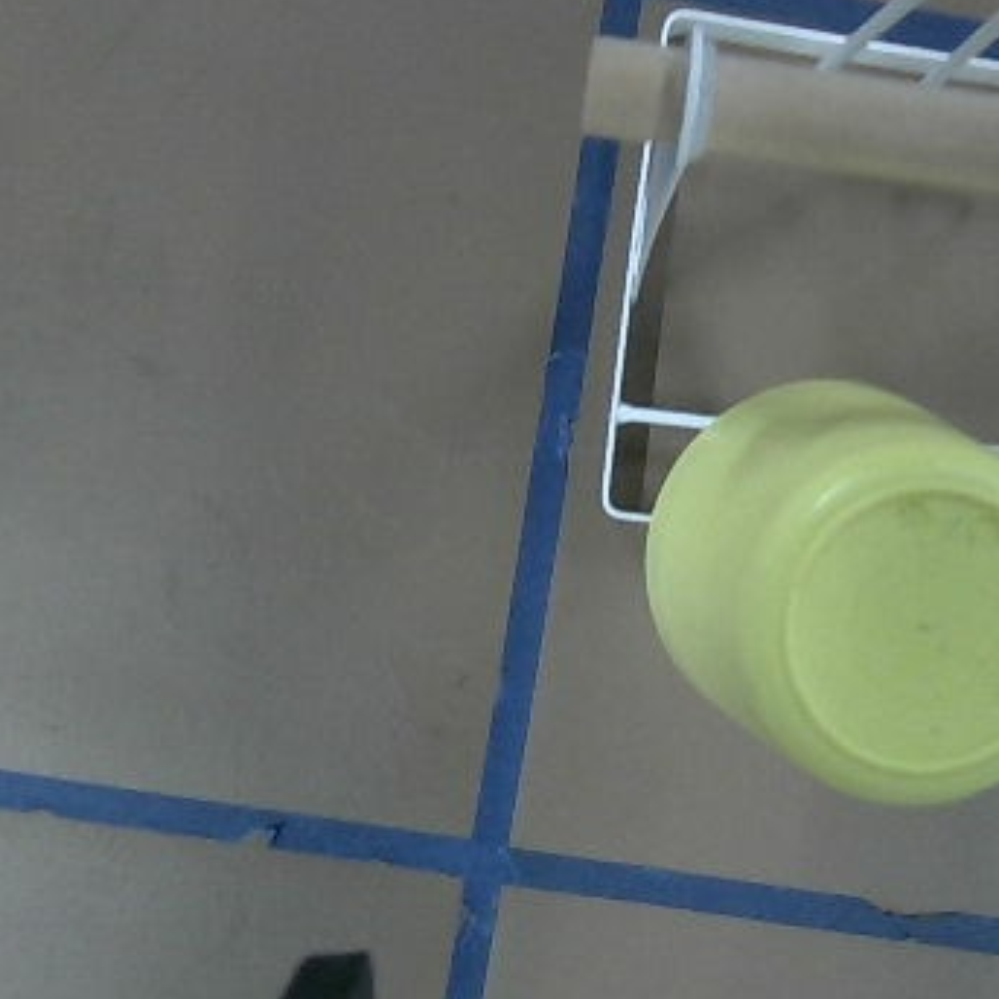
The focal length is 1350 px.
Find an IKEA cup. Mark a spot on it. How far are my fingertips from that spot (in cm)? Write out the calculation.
Where the fingertips would meet: pixel (778, 977), depth ≈ 16.0 cm
IKEA cup: pixel (869, 589), depth ≈ 20.4 cm
Forward = object depth - fingertip depth = 20.4 - 16.0 = 4.4 cm
Right of the fingertips ≈ 1.7 cm
Down from the fingertips ≈ -4.3 cm
Distance = sqrt(forward^2 + right^2 + down^2) = sqrt(4.4^2 + 1.7^2 + (-4.3)^2) = 6.4 cm
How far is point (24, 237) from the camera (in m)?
0.350
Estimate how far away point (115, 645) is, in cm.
35.2
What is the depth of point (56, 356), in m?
0.350
